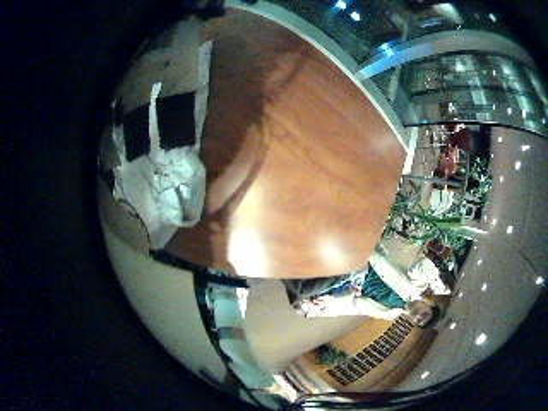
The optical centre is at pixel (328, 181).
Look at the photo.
Work out how far the spot at (413, 77) is from the camera's viewpoint. [cm]
Answer:
115.9 cm
What distance separates the spot at (226, 132) from the camera? [cm]
Answer:
19.2 cm
What distance separates the spot at (389, 166) from the camera? [cm]
Answer:
49.7 cm
How far off is the spot at (322, 257) from whoever took this picture? [cm]
Answer:
36.6 cm
How far is the spot at (389, 166) located from the spot at (285, 201)? [cm]
Answer:
42.4 cm
Calculate the distance from the spot at (413, 77) to the spot at (322, 257). [cm]
Answer:
207.7 cm
Depth order question: does the spot at (370, 156) come after the spot at (285, 201) going away from the camera? Return a boolean.
Answer:
true
